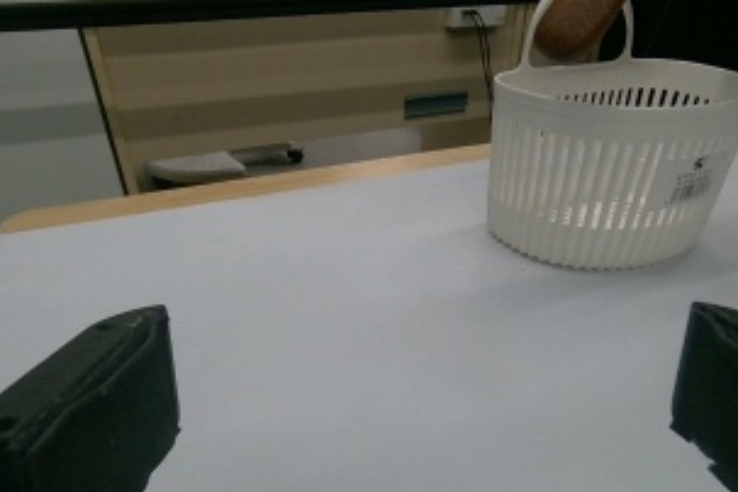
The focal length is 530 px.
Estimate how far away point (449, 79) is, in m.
1.557
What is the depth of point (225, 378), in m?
0.250
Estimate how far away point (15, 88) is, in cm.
114.8
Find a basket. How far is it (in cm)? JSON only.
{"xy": [619, 130], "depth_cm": 27.3}
